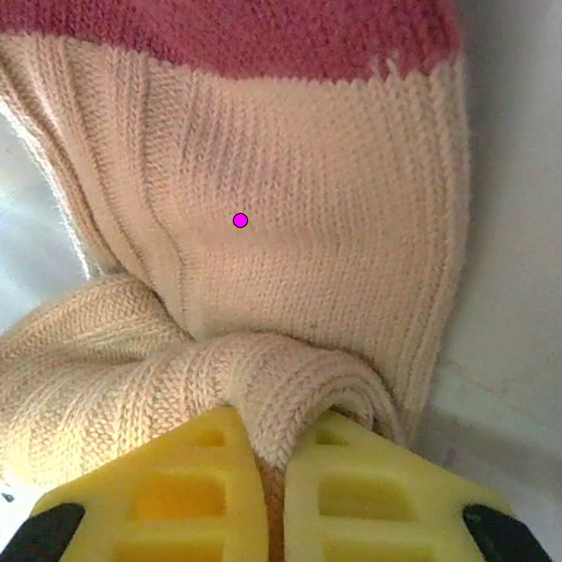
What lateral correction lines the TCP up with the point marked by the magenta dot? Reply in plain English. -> The horizontal offset in the image from the tool tip to the point marked by the magenta dot is 0.5 cm to the left.
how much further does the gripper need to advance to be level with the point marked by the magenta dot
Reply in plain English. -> The forward offset of the point marked by the magenta dot from the gripper's fingertips along the gripper's pointing direction is 0.9 cm.
